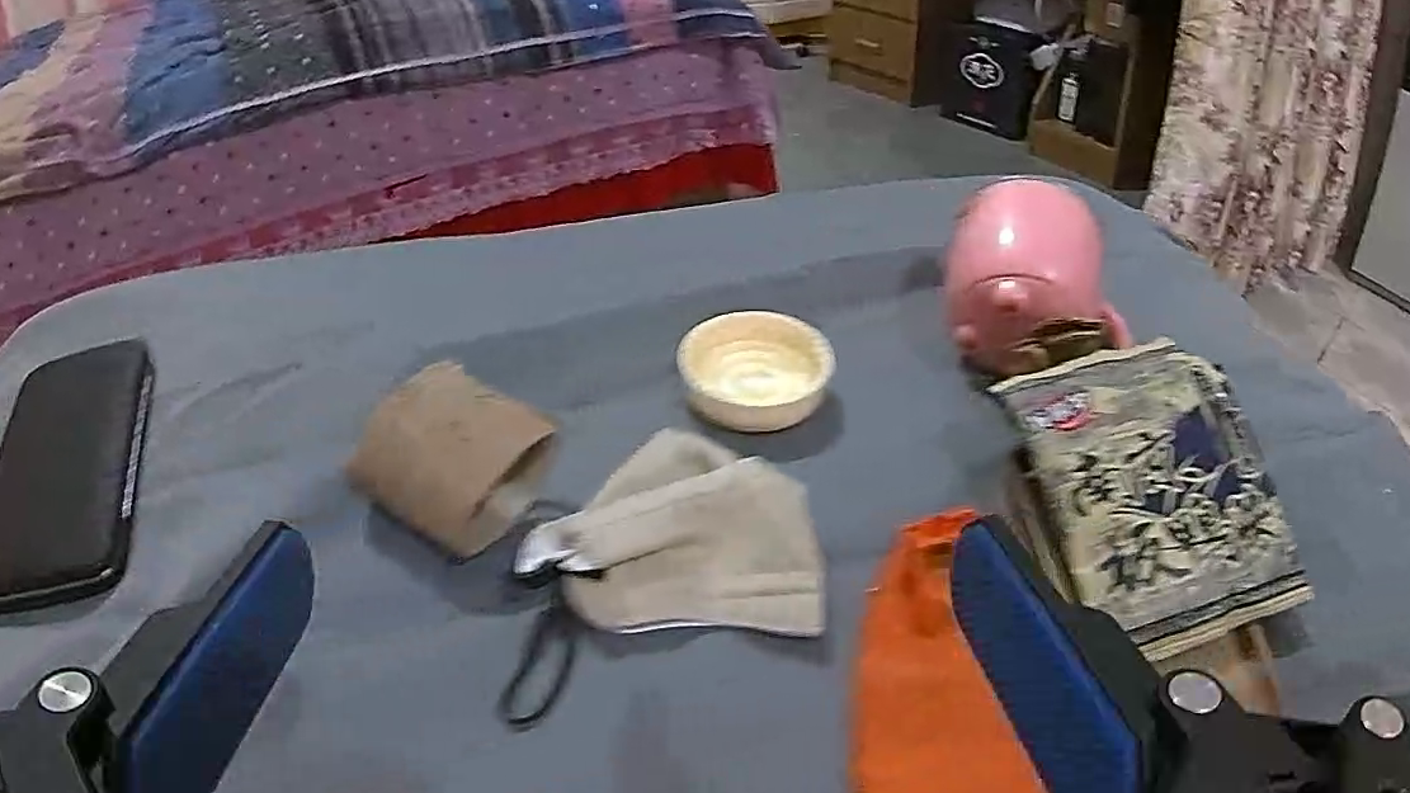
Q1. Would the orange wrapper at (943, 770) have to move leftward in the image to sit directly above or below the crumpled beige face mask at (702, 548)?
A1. Yes.

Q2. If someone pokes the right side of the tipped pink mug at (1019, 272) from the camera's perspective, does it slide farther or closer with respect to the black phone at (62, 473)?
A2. Closer.

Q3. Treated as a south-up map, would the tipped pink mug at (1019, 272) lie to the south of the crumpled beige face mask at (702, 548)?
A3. Yes.

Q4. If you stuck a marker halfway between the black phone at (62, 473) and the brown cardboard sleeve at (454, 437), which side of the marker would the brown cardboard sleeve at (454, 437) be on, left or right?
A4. Right.

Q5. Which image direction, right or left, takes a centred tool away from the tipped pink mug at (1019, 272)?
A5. Left.

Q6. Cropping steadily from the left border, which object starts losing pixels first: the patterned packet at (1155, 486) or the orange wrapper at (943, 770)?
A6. The orange wrapper.

